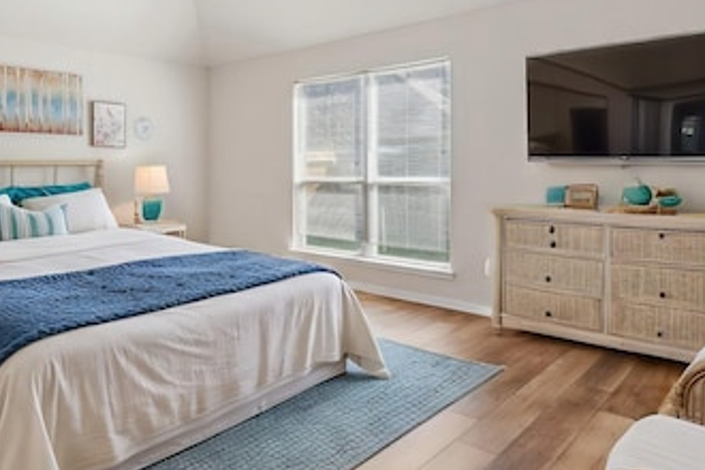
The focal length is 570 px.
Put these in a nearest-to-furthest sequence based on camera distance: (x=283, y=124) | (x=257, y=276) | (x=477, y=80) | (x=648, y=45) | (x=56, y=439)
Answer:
(x=56, y=439) < (x=257, y=276) < (x=648, y=45) < (x=477, y=80) < (x=283, y=124)

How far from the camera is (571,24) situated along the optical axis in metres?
4.00

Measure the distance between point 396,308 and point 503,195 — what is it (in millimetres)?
1244

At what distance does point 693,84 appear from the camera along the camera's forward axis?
3600 mm

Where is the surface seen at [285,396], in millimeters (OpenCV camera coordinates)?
(-359, 794, 2984)

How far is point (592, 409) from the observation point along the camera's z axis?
309 cm

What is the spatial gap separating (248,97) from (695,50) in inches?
156

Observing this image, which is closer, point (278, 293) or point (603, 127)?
point (278, 293)

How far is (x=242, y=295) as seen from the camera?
2.74 m

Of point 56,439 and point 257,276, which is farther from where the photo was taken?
point 257,276

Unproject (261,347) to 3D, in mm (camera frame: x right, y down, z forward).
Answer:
(-442, 512, 2733)

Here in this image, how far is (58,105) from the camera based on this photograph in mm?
4902

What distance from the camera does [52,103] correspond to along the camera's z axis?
4.85 m

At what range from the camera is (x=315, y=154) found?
18.4 feet

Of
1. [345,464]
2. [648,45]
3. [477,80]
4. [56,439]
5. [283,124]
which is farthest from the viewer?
[283,124]

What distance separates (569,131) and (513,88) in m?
0.53

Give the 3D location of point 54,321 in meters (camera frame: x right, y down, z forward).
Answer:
(-1.16, 0.33, 2.14)

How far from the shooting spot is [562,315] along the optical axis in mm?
3977

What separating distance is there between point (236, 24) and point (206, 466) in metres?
4.29

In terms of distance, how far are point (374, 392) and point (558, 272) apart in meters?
1.56

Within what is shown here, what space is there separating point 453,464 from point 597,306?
1788 mm

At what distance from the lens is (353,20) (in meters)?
4.79

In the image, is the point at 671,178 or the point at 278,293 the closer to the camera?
the point at 278,293
